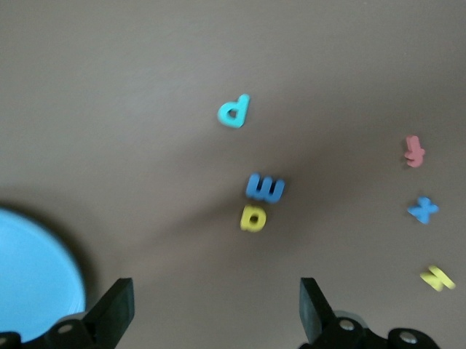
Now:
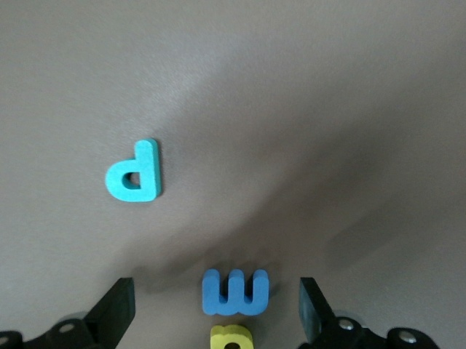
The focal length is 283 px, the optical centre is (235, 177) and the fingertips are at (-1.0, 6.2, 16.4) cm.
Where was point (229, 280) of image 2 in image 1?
[263, 181]
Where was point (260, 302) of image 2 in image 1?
[276, 197]
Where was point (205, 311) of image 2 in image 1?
[246, 195]
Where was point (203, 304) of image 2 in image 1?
[246, 190]
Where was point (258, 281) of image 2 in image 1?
[279, 184]
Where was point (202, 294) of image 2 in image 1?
[248, 185]
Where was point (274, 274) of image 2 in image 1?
[287, 184]
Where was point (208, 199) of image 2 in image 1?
[266, 135]
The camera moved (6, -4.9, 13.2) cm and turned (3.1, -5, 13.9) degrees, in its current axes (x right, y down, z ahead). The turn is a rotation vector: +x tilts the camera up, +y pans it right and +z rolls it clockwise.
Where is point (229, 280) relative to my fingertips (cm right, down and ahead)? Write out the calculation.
In image 1: (263, 181)
Lens distortion: small
Corrected for the turn = (263, 181) rotated by (-3.1, 5, -13.9) degrees = (290, 186)
Parallax in y = 186 - 280 = -94 px
Pixels from centre = 186 - 177 = 9 px
Depth = (focal length * move down - pixels from centre * move ahead) / parallax = (283 * (-4.9) - 9 * 13.2) / (-94) = (-1386.7 - 118.8) / (-94) = -1505.5 / (-94) = 16.0 cm
Right of the camera = (x - centre x) * depth / focal length = (229 - 235) * 16.0 / 283 = -0.3 cm
Down from the camera = (y - centre y) * depth / focal length = (280 - 177) * 16.0 / 283 = 5.8 cm
From the fingertips = (right, down, depth) - fingertips = (-0.3, 5.8, 16.0) - (-1.0, 6.2, 16.4) = (0.7, -0.4, -0.4) cm
Between the fingers? yes
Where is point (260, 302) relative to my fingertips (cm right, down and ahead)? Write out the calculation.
In image 1: (276, 197)
Lens distortion: small
Corrected for the turn = (276, 197) rotated by (-3.1, 5, -13.9) degrees = (307, 199)
Parallax in y = 199 - 302 = -103 px
Pixels from centre = 199 - 177 = 22 px
Depth = (focal length * move down - pixels from centre * move ahead) / parallax = (283 * (-4.9) - 22 * 13.2) / (-103) = (-1386.7 - 290.4) / (-103) = -1677.1 / (-103) = 16.3 cm
Right of the camera = (x - centre x) * depth / focal length = (260 - 235) * 16.3 / 283 = 1.4 cm
Down from the camera = (y - centre y) * depth / focal length = (302 - 177) * 16.3 / 283 = 7.2 cm
From the fingertips = (right, down, depth) - fingertips = (1.4, 7.2, 16.3) - (-1.0, 6.2, 16.4) = (2.4, 1.0, -0.1) cm
Between the fingers? maybe
